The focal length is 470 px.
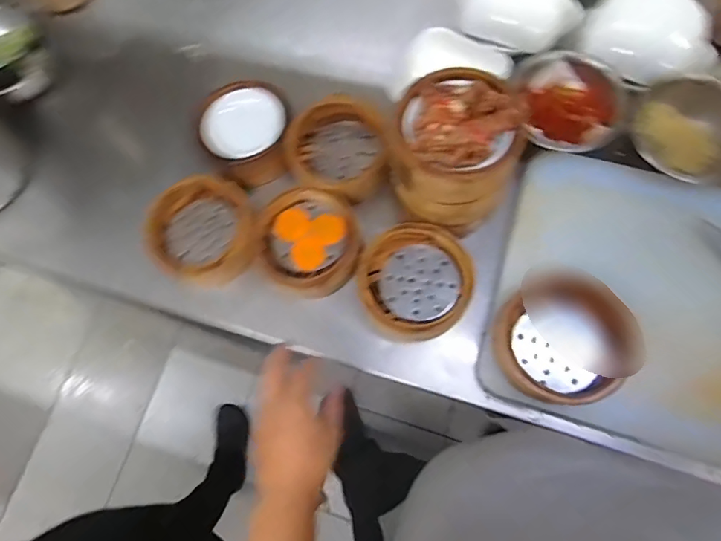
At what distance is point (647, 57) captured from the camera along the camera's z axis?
0.656m

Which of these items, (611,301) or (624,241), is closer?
(611,301)

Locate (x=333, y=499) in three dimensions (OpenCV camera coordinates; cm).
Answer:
(-8.2, 69.6, 141.2)

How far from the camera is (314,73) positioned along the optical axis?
76.1 cm

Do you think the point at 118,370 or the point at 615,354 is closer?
the point at 615,354

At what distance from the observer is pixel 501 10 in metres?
0.671

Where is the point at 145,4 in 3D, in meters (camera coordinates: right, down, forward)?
(-0.415, -0.513, 0.898)

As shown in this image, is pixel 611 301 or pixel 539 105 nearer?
pixel 611 301

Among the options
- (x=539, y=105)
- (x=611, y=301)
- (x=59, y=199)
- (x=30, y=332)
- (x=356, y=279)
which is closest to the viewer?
(x=611, y=301)

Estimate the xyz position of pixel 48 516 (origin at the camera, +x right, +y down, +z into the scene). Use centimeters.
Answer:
(-91.7, 72.5, 136.8)

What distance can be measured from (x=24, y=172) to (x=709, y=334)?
3.408ft

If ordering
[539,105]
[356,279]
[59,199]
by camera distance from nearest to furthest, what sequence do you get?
[356,279] → [539,105] → [59,199]

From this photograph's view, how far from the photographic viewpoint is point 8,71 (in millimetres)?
701

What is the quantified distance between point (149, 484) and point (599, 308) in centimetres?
149.0

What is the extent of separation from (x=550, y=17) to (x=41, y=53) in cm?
77.8

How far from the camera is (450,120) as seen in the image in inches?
19.07

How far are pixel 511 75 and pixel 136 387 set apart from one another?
1.511 metres

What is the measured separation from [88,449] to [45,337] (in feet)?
1.768

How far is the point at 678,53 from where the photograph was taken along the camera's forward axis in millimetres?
649

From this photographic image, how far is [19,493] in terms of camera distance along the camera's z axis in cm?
134.9

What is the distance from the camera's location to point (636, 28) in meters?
0.648

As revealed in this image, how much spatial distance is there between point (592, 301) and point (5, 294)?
2003 mm

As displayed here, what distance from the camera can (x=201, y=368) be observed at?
1554mm
